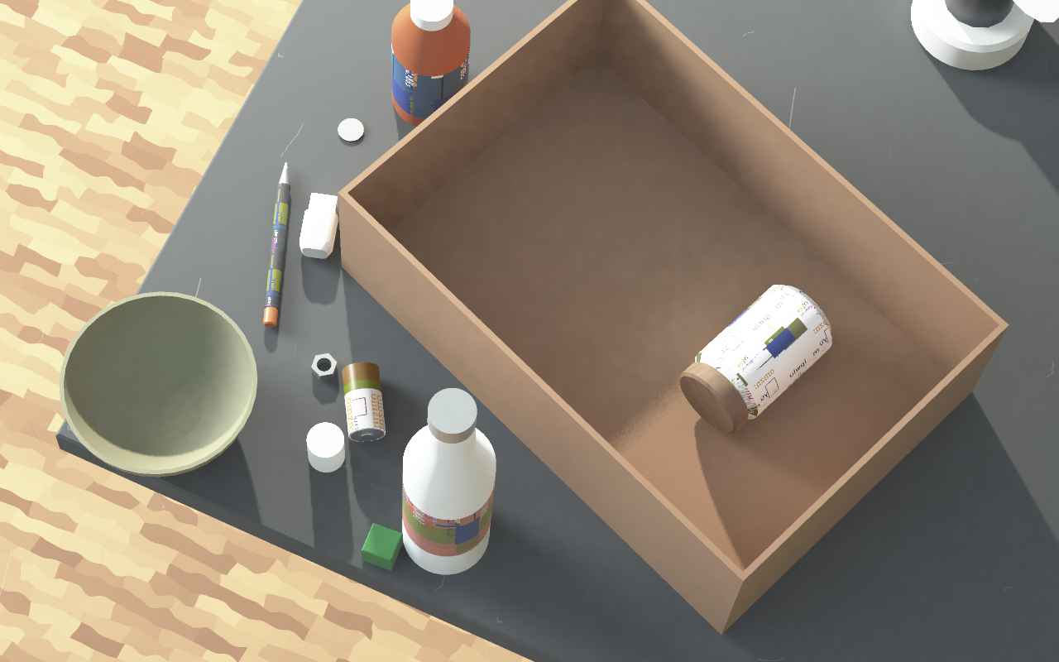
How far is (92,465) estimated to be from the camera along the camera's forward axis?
8.877 ft

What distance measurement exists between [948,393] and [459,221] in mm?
377

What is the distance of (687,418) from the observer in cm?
180.2

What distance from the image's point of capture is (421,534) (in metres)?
1.688

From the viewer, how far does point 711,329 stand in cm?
183.0

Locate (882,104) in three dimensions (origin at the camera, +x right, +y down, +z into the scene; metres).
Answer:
(0.264, -0.169, 1.913)

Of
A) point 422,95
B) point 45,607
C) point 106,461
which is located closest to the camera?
point 106,461

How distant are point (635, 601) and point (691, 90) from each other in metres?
0.369

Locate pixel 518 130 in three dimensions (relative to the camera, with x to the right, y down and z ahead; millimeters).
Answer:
(-8, -148, 1886)

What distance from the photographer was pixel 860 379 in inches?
71.67

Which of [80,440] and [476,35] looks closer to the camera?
[80,440]

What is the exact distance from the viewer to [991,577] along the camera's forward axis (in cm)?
177.0

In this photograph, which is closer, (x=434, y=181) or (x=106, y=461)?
(x=106, y=461)

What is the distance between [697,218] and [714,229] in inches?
0.59

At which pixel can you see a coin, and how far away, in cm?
(351, 130), 188.1 cm

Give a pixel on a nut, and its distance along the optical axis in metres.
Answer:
(323, 359), 1.804 metres

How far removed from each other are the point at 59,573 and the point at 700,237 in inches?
41.60

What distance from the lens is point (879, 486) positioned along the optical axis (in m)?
1.792

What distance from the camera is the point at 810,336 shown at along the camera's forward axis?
5.820ft
